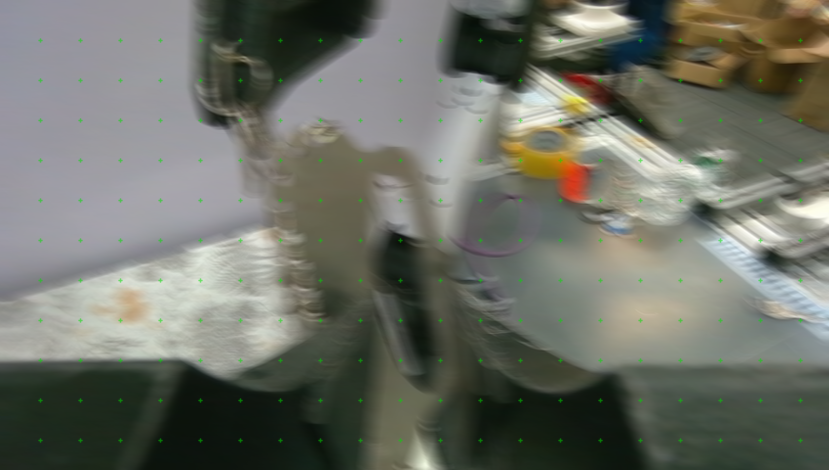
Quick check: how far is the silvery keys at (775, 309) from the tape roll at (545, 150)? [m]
0.423
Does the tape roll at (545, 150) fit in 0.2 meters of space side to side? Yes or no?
yes
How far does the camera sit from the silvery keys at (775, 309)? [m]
0.512
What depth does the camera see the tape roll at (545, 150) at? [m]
0.784
